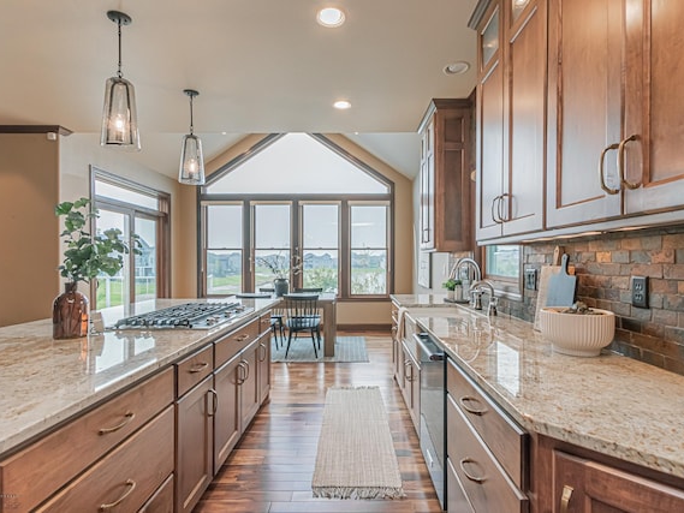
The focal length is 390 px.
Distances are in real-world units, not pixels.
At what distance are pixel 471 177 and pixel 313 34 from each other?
5.35 ft

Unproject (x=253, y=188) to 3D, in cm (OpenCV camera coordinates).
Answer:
(-163, -125, 700)

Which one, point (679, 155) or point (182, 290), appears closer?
point (679, 155)

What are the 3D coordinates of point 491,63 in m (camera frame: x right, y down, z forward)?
(0.76, -0.98, 1.99)

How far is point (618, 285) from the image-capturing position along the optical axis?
1507 millimetres

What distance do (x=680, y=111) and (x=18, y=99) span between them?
429cm

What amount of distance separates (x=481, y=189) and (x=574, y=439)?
159 centimetres

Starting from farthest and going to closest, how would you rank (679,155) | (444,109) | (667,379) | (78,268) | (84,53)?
(444,109) > (84,53) > (78,268) > (667,379) > (679,155)

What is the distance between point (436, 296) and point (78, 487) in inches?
138

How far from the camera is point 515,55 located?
1697mm

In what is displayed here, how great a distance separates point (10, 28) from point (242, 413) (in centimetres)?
272

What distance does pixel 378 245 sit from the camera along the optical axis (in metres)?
7.11

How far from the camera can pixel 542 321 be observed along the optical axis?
1.49 meters

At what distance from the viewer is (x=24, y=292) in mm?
3801

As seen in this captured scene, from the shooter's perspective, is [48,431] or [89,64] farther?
[89,64]

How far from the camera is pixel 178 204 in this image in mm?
6863

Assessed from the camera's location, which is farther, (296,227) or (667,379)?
(296,227)

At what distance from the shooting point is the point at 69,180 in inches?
159

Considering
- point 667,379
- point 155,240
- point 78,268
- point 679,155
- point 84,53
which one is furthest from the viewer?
point 155,240

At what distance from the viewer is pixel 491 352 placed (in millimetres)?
1531

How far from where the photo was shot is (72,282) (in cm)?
169

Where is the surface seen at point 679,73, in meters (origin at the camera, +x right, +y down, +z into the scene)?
(0.74, -0.40, 0.87)

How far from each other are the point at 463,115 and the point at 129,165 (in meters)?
4.53
